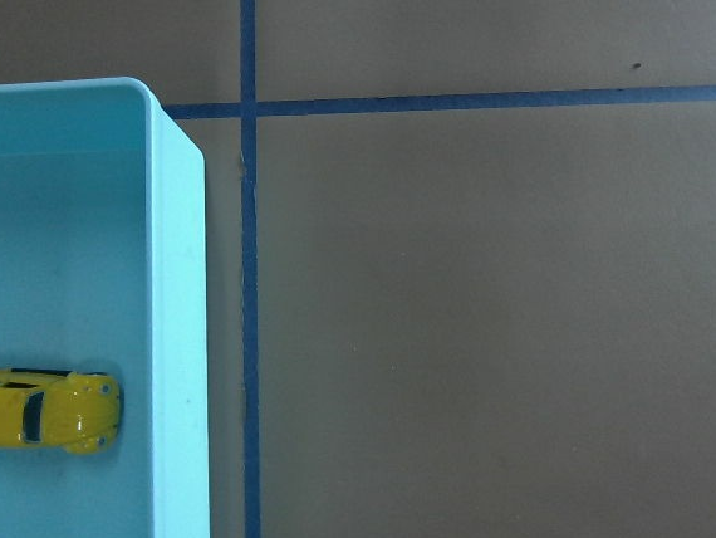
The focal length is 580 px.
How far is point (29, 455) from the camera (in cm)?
37.7
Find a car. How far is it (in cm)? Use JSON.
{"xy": [38, 407], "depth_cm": 34.4}
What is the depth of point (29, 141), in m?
0.364
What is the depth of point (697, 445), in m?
0.366
